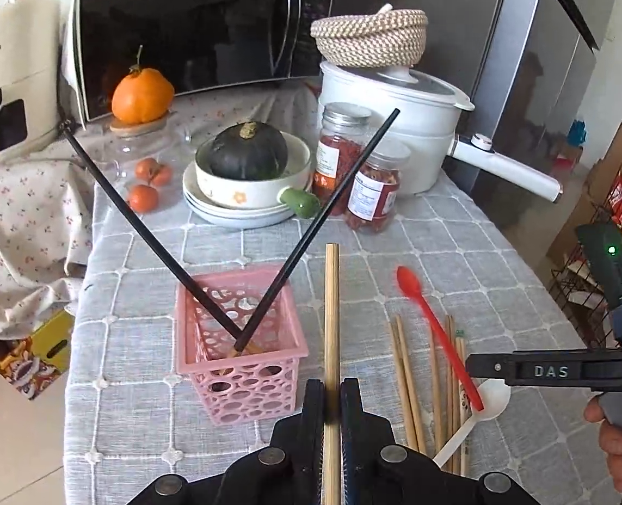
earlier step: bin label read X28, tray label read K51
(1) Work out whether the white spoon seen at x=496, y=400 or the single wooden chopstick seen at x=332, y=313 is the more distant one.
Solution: The white spoon
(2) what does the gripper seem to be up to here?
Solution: it seems to be sorting chopsticks and spoons into a pink basket.
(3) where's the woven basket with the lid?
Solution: it's on top of the white pot with the long handle.
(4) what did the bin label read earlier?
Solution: X28
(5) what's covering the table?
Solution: a grey checked tablecloth
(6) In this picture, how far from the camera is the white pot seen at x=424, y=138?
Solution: 44.3 cm
